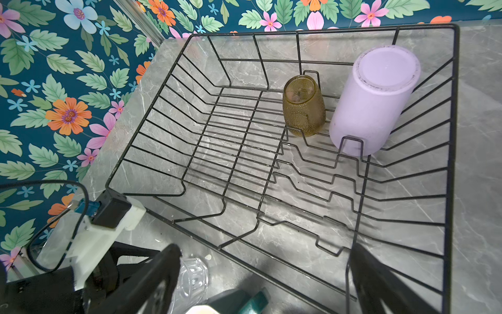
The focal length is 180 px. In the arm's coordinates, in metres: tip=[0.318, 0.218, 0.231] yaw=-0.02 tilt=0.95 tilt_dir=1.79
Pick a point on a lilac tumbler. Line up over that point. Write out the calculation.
Lilac tumbler: at (384, 76)
Spot straight below the gripper: (305, 244)
Gap right in the image ≈ 0.110 m
Gap up in the image ≈ 0.141 m
Image right, in the arm's axes = (cos(yaw), sin(yaw)) = (cos(-0.02), sin(-0.02)) = (1.000, -0.020)
Image up, in the arm's axes = (-sin(yaw), cos(yaw)) = (0.020, 1.000)
Move = gap right · image right + gap up · image up = 0.110 · (1.000, -0.020) + 0.141 · (0.020, 1.000) = (0.113, 0.139) m
Target = tip + move = (0.318, 0.218) + (0.113, 0.139) = (0.431, 0.357) m
Length of the move = √(0.113² + 0.139²) = 0.179 m
Lined up before moving (within 0.02 m)? 0.179 ≥ 0.02, so no
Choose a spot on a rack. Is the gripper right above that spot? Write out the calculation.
Rack: at (213, 142)
Spot straight below the gripper: (305, 244)
Gap right in the image ≈ -0.187 m
Gap up in the image ≈ 0.201 m
Image right, in the arm's axes = (cos(yaw), sin(yaw)) = (cos(-0.02), sin(-0.02)) = (1.000, -0.020)
Image up, in the arm's axes = (-sin(yaw), cos(yaw)) = (0.020, 1.000)
Move = gap right · image right + gap up · image up = -0.187 · (1.000, -0.020) + 0.201 · (0.020, 1.000) = (-0.183, 0.205) m
Target = tip + move = (0.318, 0.218) + (-0.183, 0.205) = (0.135, 0.423) m
Length of the move = √((-0.183)² + 0.205²) = 0.275 m
Lined up (within 0.02 m)? 0.275 ≥ 0.02, so no
